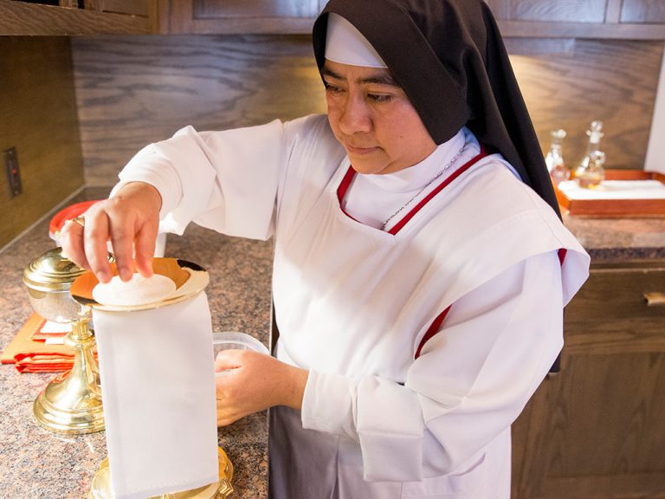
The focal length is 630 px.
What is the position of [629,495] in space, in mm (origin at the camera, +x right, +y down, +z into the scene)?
(969, 800, 2089)

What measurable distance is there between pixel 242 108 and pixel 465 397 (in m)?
1.57

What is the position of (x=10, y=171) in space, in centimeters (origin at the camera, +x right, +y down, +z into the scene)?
(-86, -21, 167)

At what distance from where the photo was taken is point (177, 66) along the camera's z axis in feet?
7.04

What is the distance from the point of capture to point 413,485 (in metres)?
1.08

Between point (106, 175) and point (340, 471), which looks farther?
point (106, 175)

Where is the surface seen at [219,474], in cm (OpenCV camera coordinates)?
(-14, 29, 80)

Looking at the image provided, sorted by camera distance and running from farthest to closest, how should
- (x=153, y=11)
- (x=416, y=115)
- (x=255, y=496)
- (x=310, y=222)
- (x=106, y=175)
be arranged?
(x=106, y=175), (x=153, y=11), (x=310, y=222), (x=416, y=115), (x=255, y=496)

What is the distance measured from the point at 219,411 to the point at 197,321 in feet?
0.90

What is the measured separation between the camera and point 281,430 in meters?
1.18

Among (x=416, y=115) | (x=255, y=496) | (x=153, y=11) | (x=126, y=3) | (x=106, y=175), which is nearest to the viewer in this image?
(x=255, y=496)

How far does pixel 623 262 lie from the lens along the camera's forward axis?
1.78 metres

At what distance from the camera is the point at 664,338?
6.17 ft

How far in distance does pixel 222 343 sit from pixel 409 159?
1.43 feet

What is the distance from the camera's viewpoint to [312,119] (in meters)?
1.24

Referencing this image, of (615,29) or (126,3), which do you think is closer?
(126,3)

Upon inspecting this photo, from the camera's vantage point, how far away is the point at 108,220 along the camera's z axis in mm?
755

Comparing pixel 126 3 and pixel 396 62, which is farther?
pixel 126 3

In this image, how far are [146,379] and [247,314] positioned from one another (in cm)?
69

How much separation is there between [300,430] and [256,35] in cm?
146

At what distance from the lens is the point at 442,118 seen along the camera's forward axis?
3.06ft

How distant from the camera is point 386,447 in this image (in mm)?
909

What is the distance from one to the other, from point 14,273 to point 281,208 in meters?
0.75
